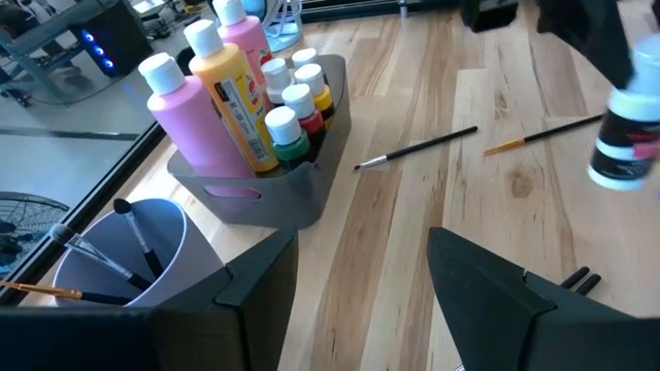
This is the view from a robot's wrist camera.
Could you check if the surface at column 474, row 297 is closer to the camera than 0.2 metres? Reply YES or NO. YES
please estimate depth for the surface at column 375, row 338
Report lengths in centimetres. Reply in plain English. The camera is separated from the surface at column 375, row 338 by 24 centimetres.
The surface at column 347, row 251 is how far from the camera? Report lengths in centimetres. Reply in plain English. Relative to the camera, the surface at column 347, row 251 sits at a depth of 30 centimetres.
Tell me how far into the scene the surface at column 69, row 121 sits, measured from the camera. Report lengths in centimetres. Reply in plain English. From where the picture was taken, the surface at column 69, row 121 is about 272 centimetres away.
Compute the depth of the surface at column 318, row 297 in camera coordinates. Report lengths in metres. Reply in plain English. The surface at column 318, row 297 has a depth from the camera of 0.28 metres.
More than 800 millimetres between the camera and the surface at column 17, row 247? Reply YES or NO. YES
